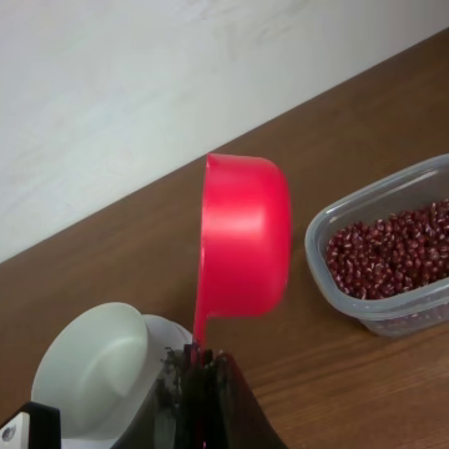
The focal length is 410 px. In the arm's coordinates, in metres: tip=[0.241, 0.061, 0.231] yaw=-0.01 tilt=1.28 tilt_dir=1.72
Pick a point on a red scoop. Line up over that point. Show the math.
Red scoop: pixel (242, 237)
Where the gripper would land: below the picture
Offset right in the picture ≈ 0.019 m
Offset up in the picture ≈ 0.019 m
Picture right, in the arm's axes = (cos(yaw), sin(yaw)) = (cos(-0.01), sin(-0.01)) = (1.000, -0.010)
Picture up, in the arm's axes = (-sin(yaw), cos(yaw)) = (0.010, 1.000)
Move = offset right × picture right + offset up × picture up = 0.019 × (1.000, -0.010) + 0.019 × (0.010, 1.000) = (0.019, 0.019) m
Goal = tip + move = (0.241, 0.061) + (0.019, 0.019) = (0.260, 0.080) m
Length of the move = √(0.019² + 0.019²) = 0.027 m
Lined up before the move (within 0.02 m)? 0.027 ≥ 0.02, so no
